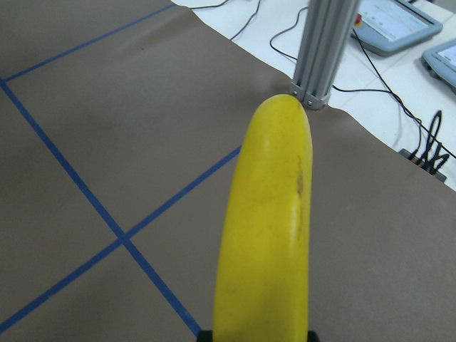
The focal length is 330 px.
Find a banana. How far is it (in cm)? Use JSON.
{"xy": [261, 292], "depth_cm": 10.9}
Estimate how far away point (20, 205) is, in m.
0.444
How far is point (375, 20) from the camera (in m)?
0.885
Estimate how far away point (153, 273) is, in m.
0.400
